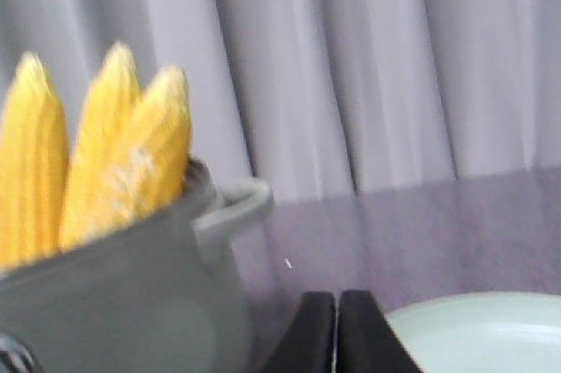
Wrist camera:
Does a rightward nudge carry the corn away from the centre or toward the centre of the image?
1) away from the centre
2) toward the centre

2) toward the centre

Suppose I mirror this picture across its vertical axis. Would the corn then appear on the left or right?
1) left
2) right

2) right

